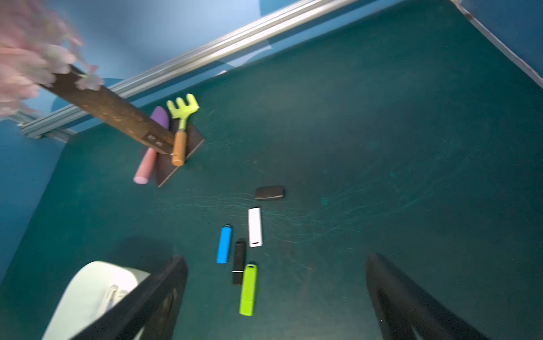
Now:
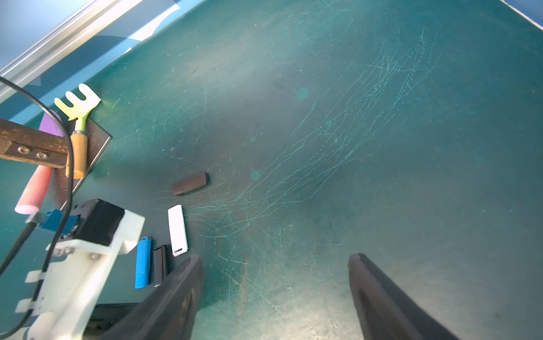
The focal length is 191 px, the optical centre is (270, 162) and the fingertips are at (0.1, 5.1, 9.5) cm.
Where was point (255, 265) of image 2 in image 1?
[317, 272]
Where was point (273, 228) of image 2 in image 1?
[335, 247]
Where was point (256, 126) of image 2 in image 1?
[329, 161]
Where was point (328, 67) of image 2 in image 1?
[398, 129]
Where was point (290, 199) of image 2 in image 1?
[352, 228]
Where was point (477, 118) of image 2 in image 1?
[529, 204]
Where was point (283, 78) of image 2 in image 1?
[357, 128]
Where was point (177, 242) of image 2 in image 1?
[254, 236]
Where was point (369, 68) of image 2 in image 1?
[435, 138]
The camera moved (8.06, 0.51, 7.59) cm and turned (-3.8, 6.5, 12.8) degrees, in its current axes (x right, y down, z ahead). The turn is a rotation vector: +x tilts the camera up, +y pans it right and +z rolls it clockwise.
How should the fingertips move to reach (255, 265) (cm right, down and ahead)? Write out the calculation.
In image 1: (317, 272)
Lens distortion: small
Without the rotation = (317, 272) rotated by (3.8, -6.5, -12.8) degrees = (314, 243)
Disparity in x = 314 − 255 = 59 px
Pixels from centre = 314 − 270 = 44 px
Depth = (focal length × move right − pixels from centre × move ahead) ÷ disparity = (191 × 8.06 − 44 × 7.59) ÷ 59 = (1539.46 − 333.96) ÷ 59 = 1205.5 ÷ 59 = 20.4 cm
Right of the camera ≈ -1.6 cm
Down from the camera ≈ 10.2 cm
From the fingertips = (right, down, depth) − fingertips = (-1.6, 10.2, 20.4) − (0.1, 5.1, 9.5) = (-1.7, 5.1, 10.9) cm
Would closing now pinch that exact spot? no
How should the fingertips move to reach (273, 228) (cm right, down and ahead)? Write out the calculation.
In image 1: (335, 247)
Lens distortion: small
Without the rotation = (335, 247) rotated by (3.8, -6.5, -12.8) degrees = (325, 217)
Disparity in x = 325 − 273 = 52 px
Pixels from centre = 325 − 270 = 55 px
Depth = (focal length × move right − pixels from centre × move ahead) ÷ disparity = (191 × 8.06 − 55 × 7.59) ÷ 52 = (1539.46 − 417.45) ÷ 52 = 1122.01 ÷ 52 = 21.6 cm
Right of the camera ≈ 0.3 cm
Down from the camera ≈ 6.9 cm
From the fingertips = (right, down, depth) − fingertips = (0.3, 6.9, 21.6) − (0.1, 5.1, 9.5) = (0.2, 1.8, 12.1) cm
Would closing now pinch that exact spot? no
